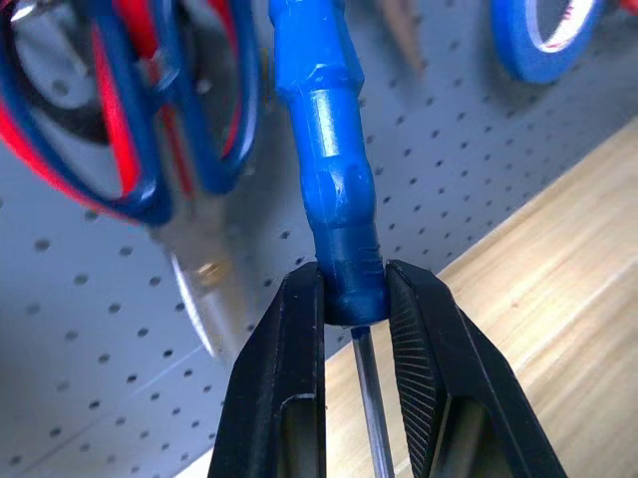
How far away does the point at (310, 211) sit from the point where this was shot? Roughly 96 millimeters.
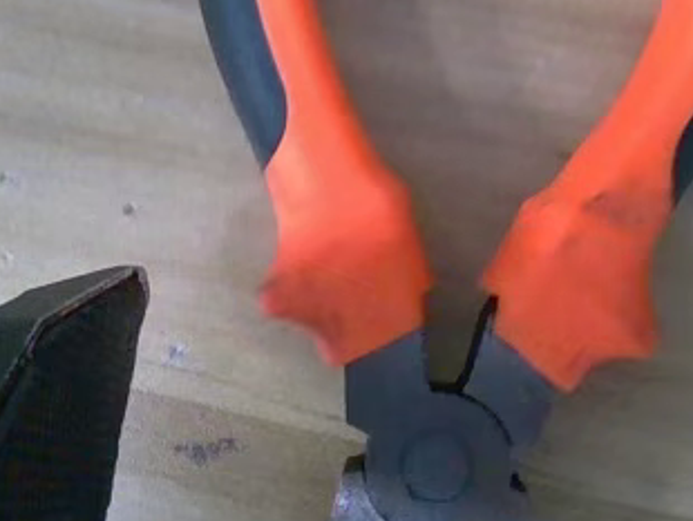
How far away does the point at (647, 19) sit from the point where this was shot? Roughly 114 millimeters.
